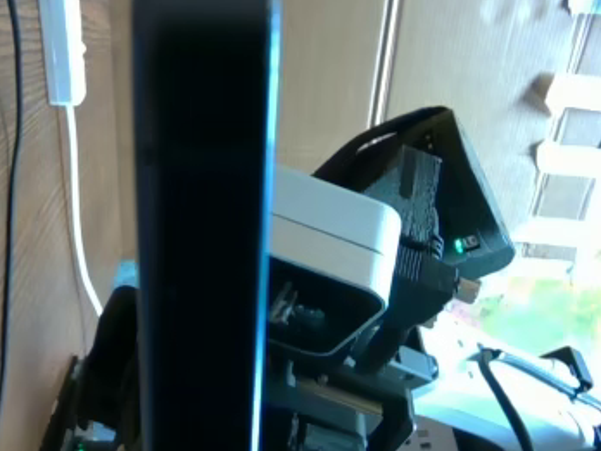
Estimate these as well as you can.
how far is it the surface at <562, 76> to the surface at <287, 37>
472 mm
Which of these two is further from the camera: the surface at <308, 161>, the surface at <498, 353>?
the surface at <308, 161>
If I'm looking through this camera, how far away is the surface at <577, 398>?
414 mm
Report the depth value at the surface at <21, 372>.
416 mm
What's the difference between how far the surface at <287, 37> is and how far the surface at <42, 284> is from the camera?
443 mm
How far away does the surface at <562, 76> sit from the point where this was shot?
1036 mm
